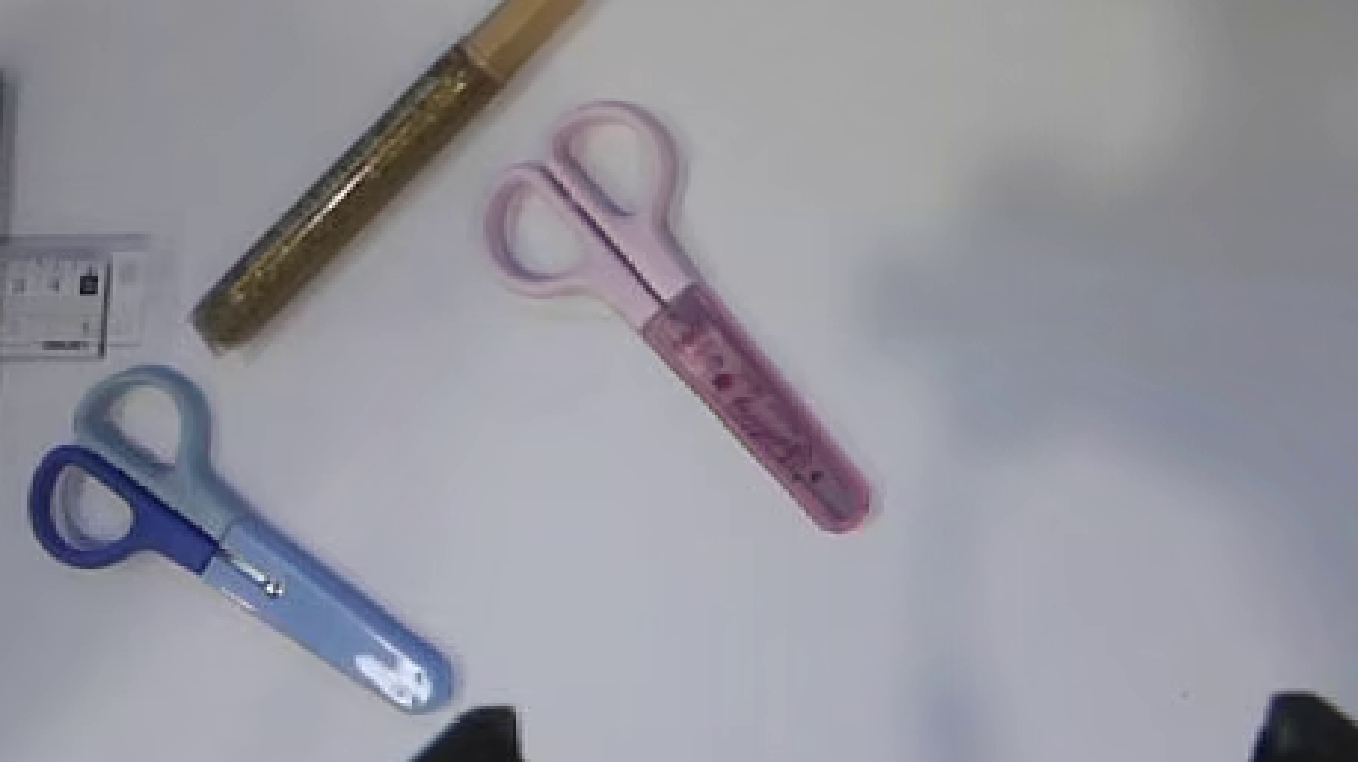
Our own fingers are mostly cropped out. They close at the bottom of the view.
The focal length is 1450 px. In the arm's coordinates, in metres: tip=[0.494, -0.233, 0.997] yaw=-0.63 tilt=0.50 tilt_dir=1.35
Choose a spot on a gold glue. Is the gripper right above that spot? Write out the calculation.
Gold glue: pixel (398, 149)
Where the gripper would land: (1059, 573)
Gap right in the picture: about -0.160 m
Gap up in the picture: about 0.102 m
Picture right, in the arm's axes = (cos(yaw), sin(yaw)) = (cos(-0.63), sin(-0.63)) = (0.808, -0.589)
Picture up, in the arm's axes = (-sin(yaw), cos(yaw)) = (0.589, 0.808)
Move = gap right * picture right + gap up * picture up = -0.160 * (0.808, -0.589) + 0.102 * (0.589, 0.808) = (-0.069, 0.177) m
Goal = tip + move = (0.494, -0.233) + (-0.069, 0.177) = (0.425, -0.056) m
Length of the move = sqrt((-0.069)^2 + 0.177^2) = 0.190 m
Lined up (within 0.02 m)? 0.190 >= 0.02, so no
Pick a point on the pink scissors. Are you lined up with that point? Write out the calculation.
Pink scissors: pixel (683, 315)
Where the gripper would land: (1059, 573)
Gap right in the picture: about -0.089 m
Gap up in the picture: about 0.060 m
Picture right, in the arm's axes = (cos(yaw), sin(yaw)) = (cos(-0.63), sin(-0.63)) = (0.808, -0.589)
Picture up, in the arm's axes = (-sin(yaw), cos(yaw)) = (0.589, 0.808)
Move = gap right * picture right + gap up * picture up = -0.089 * (0.808, -0.589) + 0.060 * (0.589, 0.808) = (-0.037, 0.101) m
Goal = tip + move = (0.494, -0.233) + (-0.037, 0.101) = (0.457, -0.132) m
Length of the move = sqrt((-0.037)^2 + 0.101^2) = 0.108 m
Lined up (within 0.02 m)? 0.108 >= 0.02, so no
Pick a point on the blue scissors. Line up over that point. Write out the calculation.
Blue scissors: pixel (220, 564)
Where the gripper would land: (1059, 573)
Gap right in the picture: about -0.206 m
Gap up in the picture: about 0.001 m
Picture right, in the arm's axes = (cos(yaw), sin(yaw)) = (cos(-0.63), sin(-0.63)) = (0.808, -0.589)
Picture up, in the arm's axes = (-sin(yaw), cos(yaw)) = (0.589, 0.808)
Move = gap right * picture right + gap up * picture up = -0.206 * (0.808, -0.589) + 0.001 * (0.589, 0.808) = (-0.166, 0.122) m
Goal = tip + move = (0.494, -0.233) + (-0.166, 0.122) = (0.328, -0.111) m
Length of the move = sqrt((-0.166)^2 + 0.122^2) = 0.206 m
Lined up before moving (within 0.02 m)? 0.206 >= 0.02, so no
